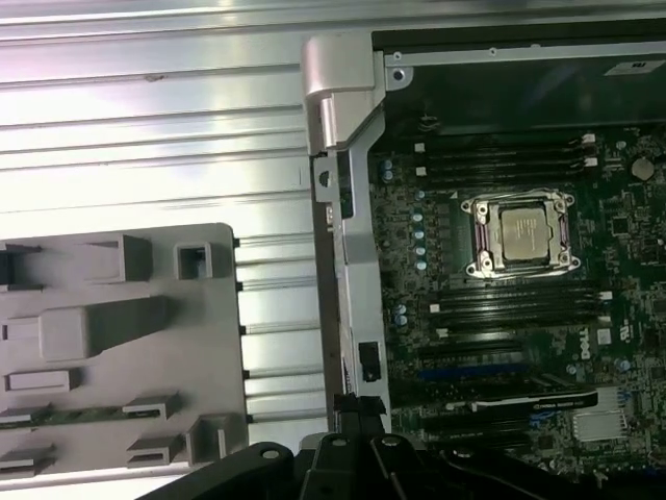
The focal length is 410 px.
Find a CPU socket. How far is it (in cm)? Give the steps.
Pixel: (521, 228)
Opposite edges: (475, 238), (568, 230)
Span in pixels = √((568 − 475)² + (238 − 230)²) = 93 px
True span ≈ 8.3 cm
Distance = focal length × true span / span in pixels = 410 × 8.3 / 93 = 36.6 cm
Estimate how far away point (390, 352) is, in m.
0.36
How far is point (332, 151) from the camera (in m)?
0.22
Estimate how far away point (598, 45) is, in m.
0.22
